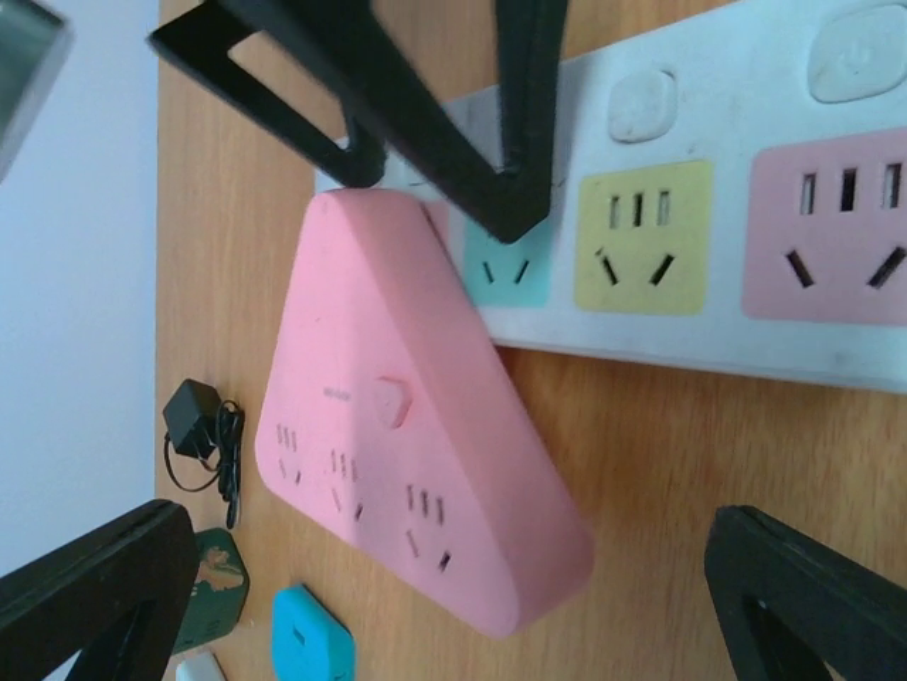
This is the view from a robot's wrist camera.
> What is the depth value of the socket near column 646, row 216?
It's roughly 0.129 m from the lens.
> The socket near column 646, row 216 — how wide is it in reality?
0.033 m
